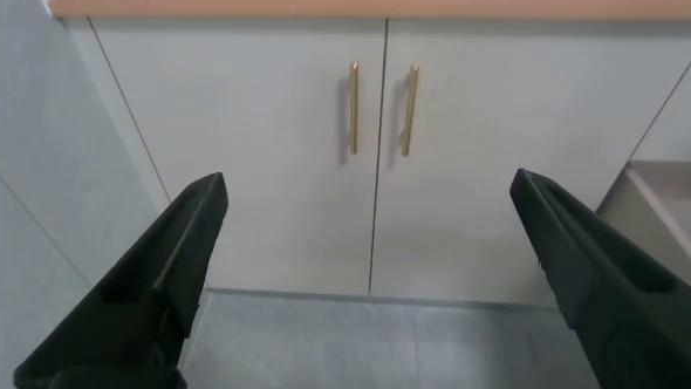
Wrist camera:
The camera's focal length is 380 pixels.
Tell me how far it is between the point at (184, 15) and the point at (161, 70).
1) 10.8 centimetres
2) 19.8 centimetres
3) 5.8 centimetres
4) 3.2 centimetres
1
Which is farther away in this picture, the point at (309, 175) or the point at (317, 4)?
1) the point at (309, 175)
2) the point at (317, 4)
1
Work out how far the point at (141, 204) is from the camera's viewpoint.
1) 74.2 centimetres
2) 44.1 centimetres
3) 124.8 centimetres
1
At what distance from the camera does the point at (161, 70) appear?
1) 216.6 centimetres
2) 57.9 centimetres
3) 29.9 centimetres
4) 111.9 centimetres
2
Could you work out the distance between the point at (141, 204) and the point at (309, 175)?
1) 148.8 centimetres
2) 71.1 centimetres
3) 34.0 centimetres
3
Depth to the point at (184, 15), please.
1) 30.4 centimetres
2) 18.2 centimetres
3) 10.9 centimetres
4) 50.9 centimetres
4
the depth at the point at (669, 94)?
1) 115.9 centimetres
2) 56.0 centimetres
2
